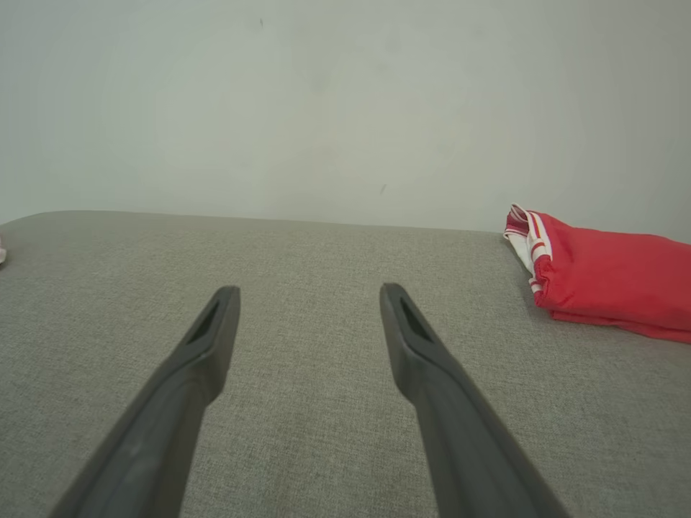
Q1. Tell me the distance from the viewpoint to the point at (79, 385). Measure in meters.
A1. approx. 0.208m

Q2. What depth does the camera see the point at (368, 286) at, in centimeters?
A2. approx. 29.7cm

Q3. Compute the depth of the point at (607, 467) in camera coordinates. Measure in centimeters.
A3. approx. 16.7cm

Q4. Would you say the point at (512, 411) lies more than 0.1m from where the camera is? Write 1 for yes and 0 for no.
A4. 1

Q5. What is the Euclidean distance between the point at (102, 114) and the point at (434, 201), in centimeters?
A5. approx. 59.5cm

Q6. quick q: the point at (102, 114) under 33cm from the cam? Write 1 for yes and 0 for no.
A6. 0

